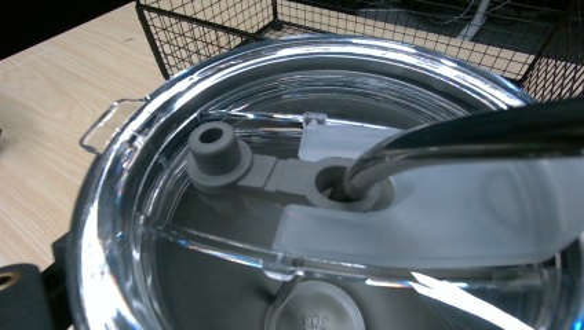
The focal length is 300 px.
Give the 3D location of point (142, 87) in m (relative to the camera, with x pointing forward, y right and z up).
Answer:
(0.350, -0.175, 0.091)

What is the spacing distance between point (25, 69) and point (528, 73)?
0.610m

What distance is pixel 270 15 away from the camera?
46.2 centimetres

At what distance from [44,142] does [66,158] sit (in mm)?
43

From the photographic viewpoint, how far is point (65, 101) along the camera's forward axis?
0.343m

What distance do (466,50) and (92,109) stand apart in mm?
448

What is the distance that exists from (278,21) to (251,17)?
42mm

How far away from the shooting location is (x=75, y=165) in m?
0.277

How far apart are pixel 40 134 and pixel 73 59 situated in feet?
0.484

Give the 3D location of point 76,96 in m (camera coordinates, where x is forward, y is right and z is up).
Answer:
(0.347, -0.251, 0.079)

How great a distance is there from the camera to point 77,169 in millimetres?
273

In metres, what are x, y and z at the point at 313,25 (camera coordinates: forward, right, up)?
(0.443, 0.032, 0.207)

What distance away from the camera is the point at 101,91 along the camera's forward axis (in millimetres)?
350

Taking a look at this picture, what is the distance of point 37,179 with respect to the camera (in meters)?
0.268

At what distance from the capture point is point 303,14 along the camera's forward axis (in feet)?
1.514

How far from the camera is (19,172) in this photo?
27.5 cm

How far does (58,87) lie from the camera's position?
0.362 meters
